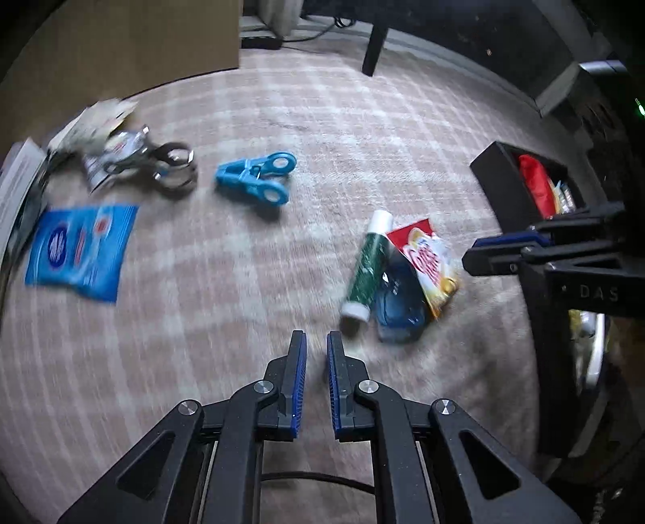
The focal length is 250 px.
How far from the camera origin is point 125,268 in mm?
115

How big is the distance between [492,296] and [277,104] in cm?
23.9

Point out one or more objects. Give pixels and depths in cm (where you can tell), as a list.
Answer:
- blue clip (254,181): 13.8 cm
- green tube (369,262): 14.0 cm
- wooden panel (121,40)
- black container (500,189): 17.4 cm
- white packet (100,117)
- dark furniture leg (373,48)

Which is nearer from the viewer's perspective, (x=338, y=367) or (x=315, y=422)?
(x=338, y=367)

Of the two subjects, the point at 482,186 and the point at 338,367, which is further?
the point at 482,186

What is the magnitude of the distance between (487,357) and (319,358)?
0.136 m

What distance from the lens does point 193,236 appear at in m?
0.130

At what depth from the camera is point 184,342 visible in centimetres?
11.4

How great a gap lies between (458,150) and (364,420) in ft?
0.849

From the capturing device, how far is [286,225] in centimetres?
14.4

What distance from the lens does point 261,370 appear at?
0.120m

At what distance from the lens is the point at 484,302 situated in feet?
0.540

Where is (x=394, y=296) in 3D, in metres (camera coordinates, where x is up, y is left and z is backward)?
(-0.016, -0.044, -0.143)

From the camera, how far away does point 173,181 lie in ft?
0.438

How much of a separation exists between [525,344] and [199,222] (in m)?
0.287

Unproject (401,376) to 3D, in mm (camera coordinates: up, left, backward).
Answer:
(-65, -49, -135)

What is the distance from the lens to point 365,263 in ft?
0.461

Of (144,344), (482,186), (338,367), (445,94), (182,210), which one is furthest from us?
(445,94)
